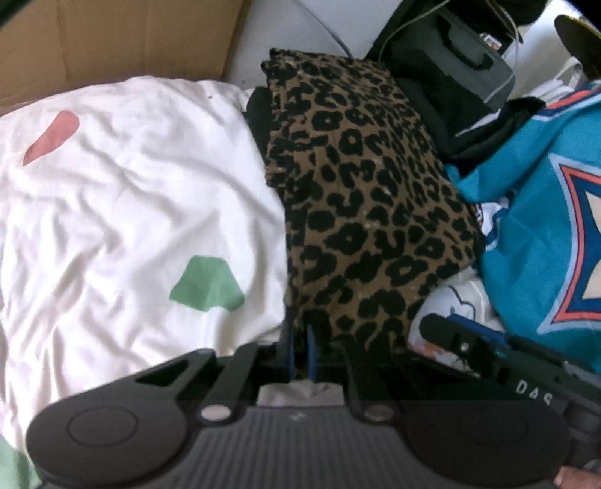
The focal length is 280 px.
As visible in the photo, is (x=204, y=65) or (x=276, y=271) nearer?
(x=276, y=271)

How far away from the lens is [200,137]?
0.802 feet

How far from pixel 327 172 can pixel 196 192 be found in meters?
0.11

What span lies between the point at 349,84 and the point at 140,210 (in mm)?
220

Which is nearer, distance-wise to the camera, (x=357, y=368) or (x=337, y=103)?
(x=357, y=368)

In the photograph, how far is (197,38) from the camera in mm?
237

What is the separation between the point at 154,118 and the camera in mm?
237

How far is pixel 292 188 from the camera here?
16.9cm

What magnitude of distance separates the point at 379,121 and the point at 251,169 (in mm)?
122

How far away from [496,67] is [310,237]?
701 millimetres

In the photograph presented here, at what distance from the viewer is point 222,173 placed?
22.8cm

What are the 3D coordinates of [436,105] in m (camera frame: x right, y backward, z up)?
(0.217, -0.356, 0.244)

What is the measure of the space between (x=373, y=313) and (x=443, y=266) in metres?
0.07

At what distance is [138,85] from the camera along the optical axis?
0.797 feet

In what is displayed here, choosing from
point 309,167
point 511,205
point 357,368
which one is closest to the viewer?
point 357,368

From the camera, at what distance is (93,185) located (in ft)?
0.59

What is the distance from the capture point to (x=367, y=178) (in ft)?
0.60

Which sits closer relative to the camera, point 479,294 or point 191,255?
point 191,255

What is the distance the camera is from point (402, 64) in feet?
1.09

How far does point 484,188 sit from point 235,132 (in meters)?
0.29

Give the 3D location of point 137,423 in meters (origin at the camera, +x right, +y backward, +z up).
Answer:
(-0.037, -0.045, -0.037)

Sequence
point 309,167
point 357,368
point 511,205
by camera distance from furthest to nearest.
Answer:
point 511,205, point 309,167, point 357,368

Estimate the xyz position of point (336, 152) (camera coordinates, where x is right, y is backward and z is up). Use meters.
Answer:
(0.024, -0.178, 0.072)
